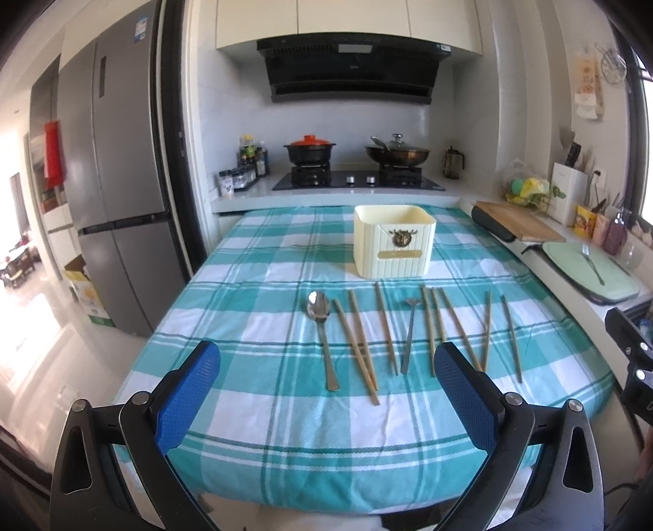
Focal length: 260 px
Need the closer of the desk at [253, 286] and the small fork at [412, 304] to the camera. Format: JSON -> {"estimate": "small fork"}
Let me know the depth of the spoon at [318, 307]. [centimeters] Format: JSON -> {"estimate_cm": 43.9}
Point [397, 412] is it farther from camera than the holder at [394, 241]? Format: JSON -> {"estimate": false}
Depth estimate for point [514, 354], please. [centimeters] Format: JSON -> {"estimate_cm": 32.2}
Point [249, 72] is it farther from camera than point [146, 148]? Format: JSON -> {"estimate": true}
